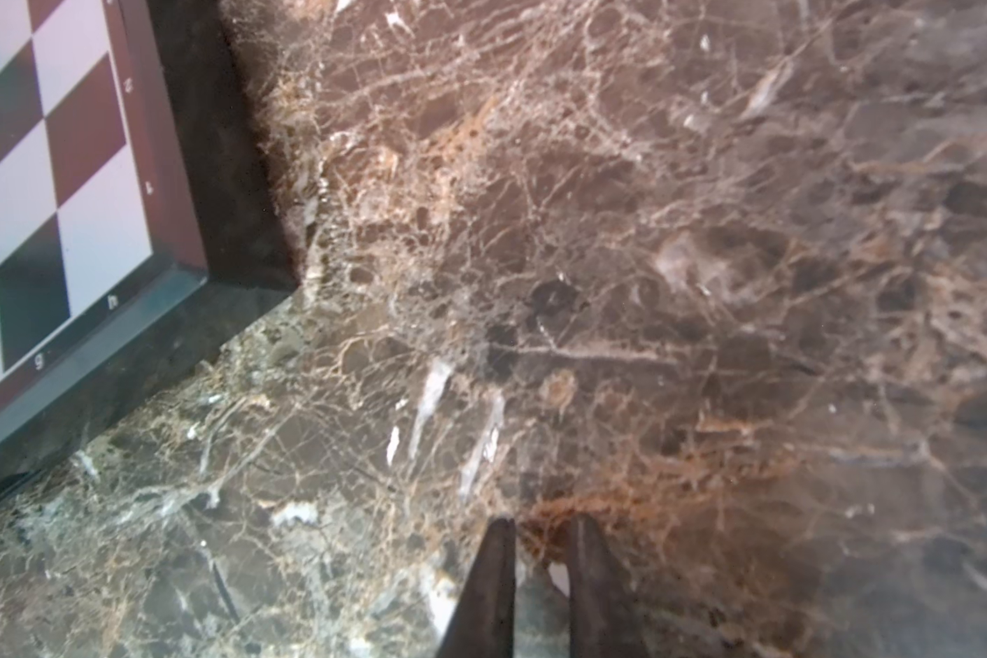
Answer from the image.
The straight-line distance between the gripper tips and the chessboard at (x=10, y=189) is 18cm.
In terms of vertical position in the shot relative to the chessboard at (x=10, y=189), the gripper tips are further down.
